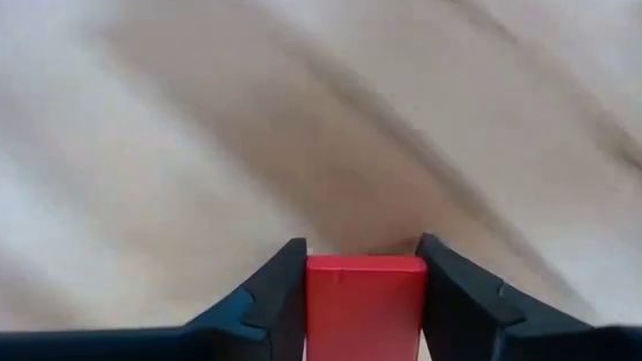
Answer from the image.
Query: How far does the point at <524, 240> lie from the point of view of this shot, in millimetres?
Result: Roughly 113 mm from the viewpoint.
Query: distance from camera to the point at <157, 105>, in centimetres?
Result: Its depth is about 11.8 cm.
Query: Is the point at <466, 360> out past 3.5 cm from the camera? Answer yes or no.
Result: Yes
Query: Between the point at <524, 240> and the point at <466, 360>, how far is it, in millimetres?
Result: Roughly 58 mm.
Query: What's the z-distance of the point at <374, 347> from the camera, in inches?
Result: That's 3.6 in.
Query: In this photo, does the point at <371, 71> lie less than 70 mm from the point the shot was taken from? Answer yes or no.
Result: No
